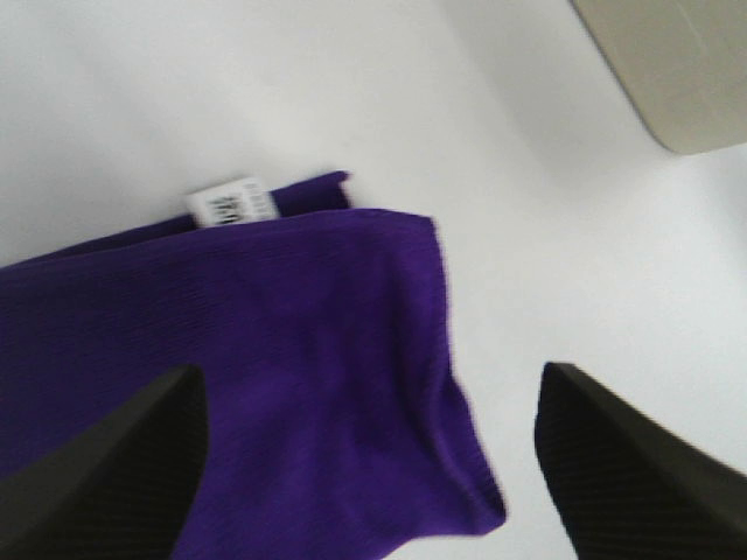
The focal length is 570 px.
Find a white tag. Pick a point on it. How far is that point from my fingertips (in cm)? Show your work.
Where the fingertips would meet: at (370, 405), depth ≈ 12.1 cm
White tag: at (230, 204), depth ≈ 20.6 cm
Forward = object depth − fingertip depth = 20.6 − 12.1 = 8.5 cm
Right of the fingertips ≈ -5.0 cm
Down from the fingertips ≈ -5.0 cm
Total distance = √(forward² + right² + down²) = √(8.5² + (-5.0)² + (-5.0)²) = 11.1 cm
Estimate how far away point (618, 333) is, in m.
0.297
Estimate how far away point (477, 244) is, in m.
0.261
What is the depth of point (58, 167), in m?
0.183
